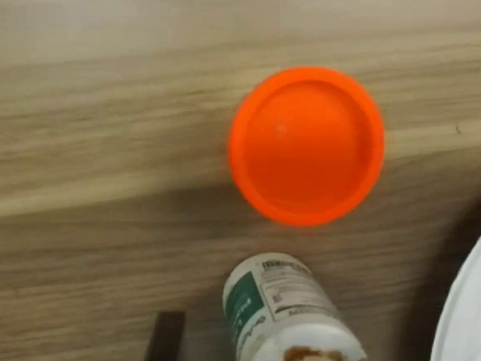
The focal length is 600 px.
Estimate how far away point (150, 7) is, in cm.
22.5
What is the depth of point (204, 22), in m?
0.229
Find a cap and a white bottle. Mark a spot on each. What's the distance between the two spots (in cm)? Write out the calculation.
Cap: pixel (305, 146), depth ≈ 19.6 cm
White bottle: pixel (297, 348), depth ≈ 18.8 cm
Gap in the image plane ≈ 6.4 cm
Depth gap = 19.6 − 18.8 = 0.8 cm
Distance = √(gap in the image plane² + depth gap²) = √(6.4² + 0.8²) = 6.4 cm
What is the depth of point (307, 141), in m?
0.195
